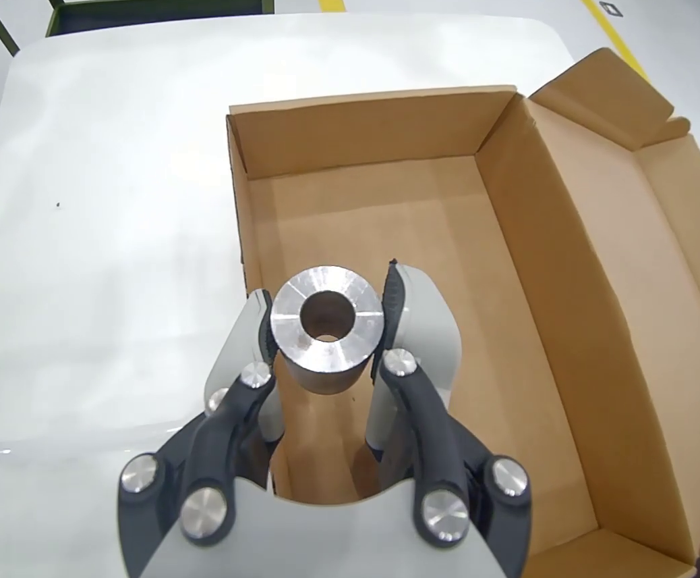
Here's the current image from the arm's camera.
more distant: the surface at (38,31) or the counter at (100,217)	the surface at (38,31)
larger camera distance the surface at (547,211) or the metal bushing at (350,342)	the surface at (547,211)
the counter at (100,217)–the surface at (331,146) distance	19 centimeters
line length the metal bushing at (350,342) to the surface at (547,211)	20 centimeters
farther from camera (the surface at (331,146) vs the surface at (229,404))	the surface at (331,146)
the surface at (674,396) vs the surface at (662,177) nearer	the surface at (674,396)
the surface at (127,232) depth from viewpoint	24 centimeters
